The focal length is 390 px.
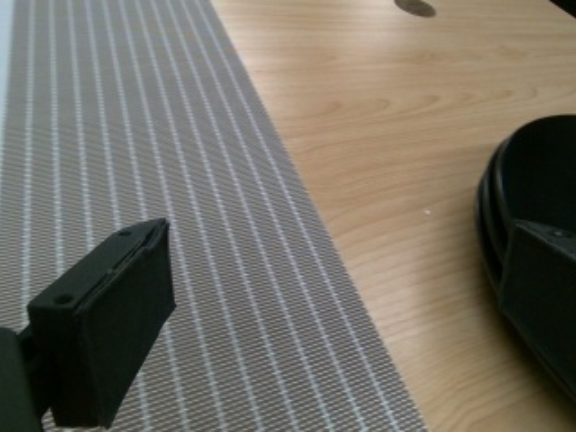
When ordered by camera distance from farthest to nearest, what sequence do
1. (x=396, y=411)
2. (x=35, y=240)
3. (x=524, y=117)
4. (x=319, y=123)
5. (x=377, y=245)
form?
1. (x=524, y=117)
2. (x=319, y=123)
3. (x=377, y=245)
4. (x=35, y=240)
5. (x=396, y=411)

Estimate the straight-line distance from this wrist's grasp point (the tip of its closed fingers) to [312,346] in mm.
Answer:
75

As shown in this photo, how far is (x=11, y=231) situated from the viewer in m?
0.181

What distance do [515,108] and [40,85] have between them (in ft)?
1.186

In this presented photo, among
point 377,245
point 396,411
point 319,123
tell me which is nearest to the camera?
point 396,411

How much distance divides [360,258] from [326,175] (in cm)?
6.0

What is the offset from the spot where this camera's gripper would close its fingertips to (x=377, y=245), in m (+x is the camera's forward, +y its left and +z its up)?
(0.098, -0.035, -0.009)

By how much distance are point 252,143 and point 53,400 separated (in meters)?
0.196

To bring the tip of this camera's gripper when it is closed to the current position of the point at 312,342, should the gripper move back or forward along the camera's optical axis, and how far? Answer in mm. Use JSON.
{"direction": "forward", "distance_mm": 58}

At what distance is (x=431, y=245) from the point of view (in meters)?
0.218

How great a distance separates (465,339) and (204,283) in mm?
127

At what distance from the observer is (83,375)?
0.064 meters

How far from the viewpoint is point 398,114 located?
0.964ft

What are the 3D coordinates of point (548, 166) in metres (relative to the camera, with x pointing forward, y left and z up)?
(0.235, -0.162, 0.031)

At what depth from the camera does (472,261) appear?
0.707 feet

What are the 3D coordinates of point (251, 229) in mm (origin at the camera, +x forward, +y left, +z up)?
(204, 19, -7)

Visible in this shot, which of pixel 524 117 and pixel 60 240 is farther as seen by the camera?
pixel 524 117

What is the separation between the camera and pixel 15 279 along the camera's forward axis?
0.167 metres

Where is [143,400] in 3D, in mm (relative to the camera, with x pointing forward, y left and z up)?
(146, 54, -69)

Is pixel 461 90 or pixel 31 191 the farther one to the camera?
pixel 461 90

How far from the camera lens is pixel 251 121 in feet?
0.847

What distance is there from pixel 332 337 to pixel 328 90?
19.4cm

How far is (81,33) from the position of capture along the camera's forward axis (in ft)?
0.941

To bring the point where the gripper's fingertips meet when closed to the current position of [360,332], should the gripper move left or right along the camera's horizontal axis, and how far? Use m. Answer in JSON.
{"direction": "right", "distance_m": 0.020}

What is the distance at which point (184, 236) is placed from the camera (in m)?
0.194

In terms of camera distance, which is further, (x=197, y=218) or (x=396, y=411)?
(x=197, y=218)

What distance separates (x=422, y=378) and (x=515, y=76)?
32.9 centimetres
